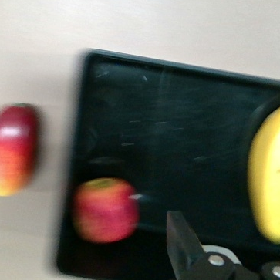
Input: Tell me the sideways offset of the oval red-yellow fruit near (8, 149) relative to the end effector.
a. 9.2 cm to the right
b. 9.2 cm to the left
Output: b. 9.2 cm to the left
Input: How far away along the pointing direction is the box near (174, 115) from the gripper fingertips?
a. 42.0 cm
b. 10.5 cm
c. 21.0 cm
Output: c. 21.0 cm
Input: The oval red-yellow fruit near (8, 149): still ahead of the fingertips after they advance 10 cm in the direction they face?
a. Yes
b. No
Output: a. Yes
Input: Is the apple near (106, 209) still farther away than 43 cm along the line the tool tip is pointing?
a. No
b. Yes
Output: a. No
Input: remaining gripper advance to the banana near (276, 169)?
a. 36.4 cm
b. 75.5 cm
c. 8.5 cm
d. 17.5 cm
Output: d. 17.5 cm
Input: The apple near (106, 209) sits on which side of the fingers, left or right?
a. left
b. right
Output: b. right
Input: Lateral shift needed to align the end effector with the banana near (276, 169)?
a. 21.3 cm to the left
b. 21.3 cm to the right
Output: b. 21.3 cm to the right
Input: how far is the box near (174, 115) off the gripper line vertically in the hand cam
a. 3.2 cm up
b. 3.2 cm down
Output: a. 3.2 cm up
